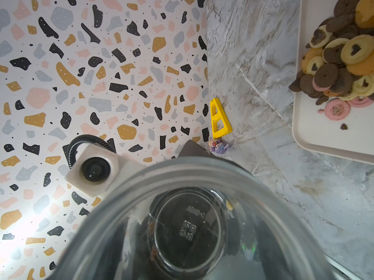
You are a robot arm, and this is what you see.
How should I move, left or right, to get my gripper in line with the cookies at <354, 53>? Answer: Right
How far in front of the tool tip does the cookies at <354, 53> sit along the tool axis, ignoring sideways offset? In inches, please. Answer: 6 inches
